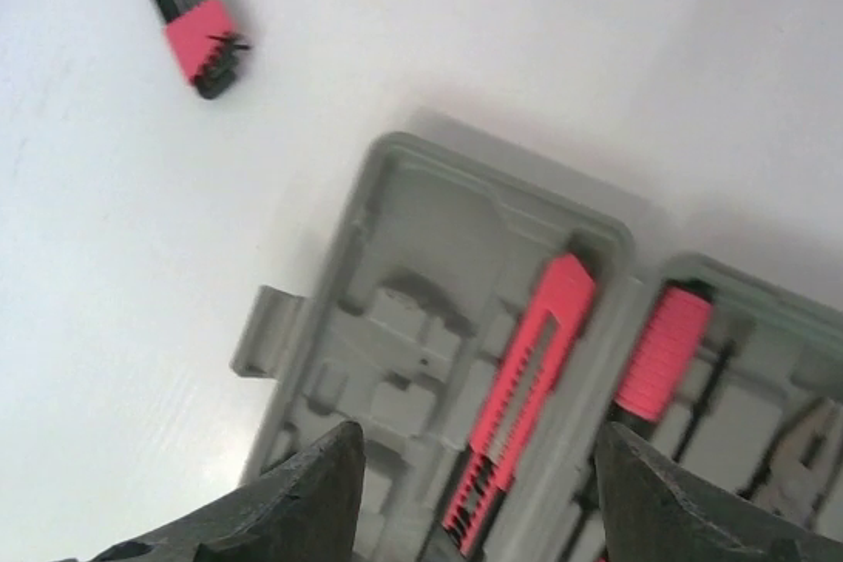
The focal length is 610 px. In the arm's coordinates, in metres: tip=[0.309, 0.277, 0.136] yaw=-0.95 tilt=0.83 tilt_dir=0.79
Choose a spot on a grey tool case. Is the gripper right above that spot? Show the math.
Grey tool case: pixel (445, 243)
Spot straight below the gripper: (526, 385)
Error right in the image ≈ -0.038 m
Error up in the image ≈ 0.063 m
Image right, in the arm's axes = (cos(yaw), sin(yaw)) = (cos(-0.95), sin(-0.95)) = (0.582, -0.813)
Image up, in the arm's axes = (-sin(yaw), cos(yaw)) = (0.813, 0.582)
Move = error right × image right + error up × image up = -0.038 × (0.582, -0.813) + 0.063 × (0.813, 0.582) = (0.029, 0.068) m
Goal = tip + move = (0.309, 0.277) + (0.029, 0.068) = (0.338, 0.345) m
Length of the move = √(0.029² + 0.068²) = 0.074 m
Lined up (within 0.02 m)? 0.074 ≥ 0.02, so no
